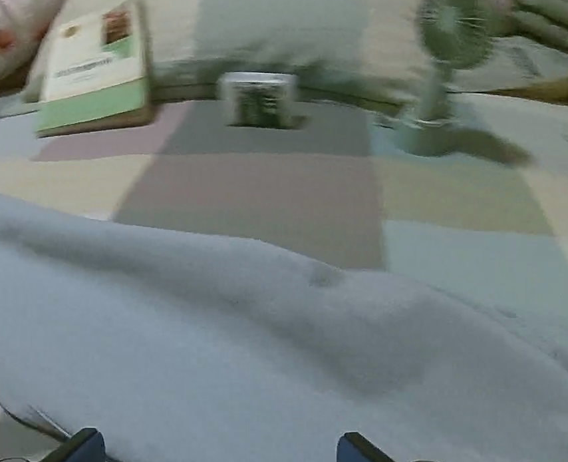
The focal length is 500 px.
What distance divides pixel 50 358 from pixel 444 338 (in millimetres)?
245

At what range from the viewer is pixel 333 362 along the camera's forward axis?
10.30 inches

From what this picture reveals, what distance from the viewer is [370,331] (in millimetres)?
259

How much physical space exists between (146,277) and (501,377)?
24.4 cm

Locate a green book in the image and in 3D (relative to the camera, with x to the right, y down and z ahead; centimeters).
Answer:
(99, 68), at (-25.9, -24.8, 66.6)

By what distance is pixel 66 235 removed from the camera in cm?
40.8

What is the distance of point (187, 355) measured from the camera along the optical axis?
284 millimetres

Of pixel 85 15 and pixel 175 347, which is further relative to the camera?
pixel 85 15

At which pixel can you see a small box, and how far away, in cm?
(260, 96), 57.9 cm

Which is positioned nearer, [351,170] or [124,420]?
[124,420]

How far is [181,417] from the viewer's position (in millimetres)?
248

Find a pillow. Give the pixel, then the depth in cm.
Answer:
(273, 13), 66.1 cm

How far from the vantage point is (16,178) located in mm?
533

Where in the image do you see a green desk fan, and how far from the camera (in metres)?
(446,47), 0.495 metres

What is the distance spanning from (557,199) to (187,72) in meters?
0.51

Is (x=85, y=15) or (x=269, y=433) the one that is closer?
(x=269, y=433)

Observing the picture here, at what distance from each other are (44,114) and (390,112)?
478mm

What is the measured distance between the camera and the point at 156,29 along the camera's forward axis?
68.6 cm

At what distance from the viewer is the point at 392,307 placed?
0.27m

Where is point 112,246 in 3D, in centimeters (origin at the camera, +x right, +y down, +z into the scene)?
(-13.6, 1.0, 37.8)

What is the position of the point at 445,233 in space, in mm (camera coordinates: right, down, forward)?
(141, -2, 418)
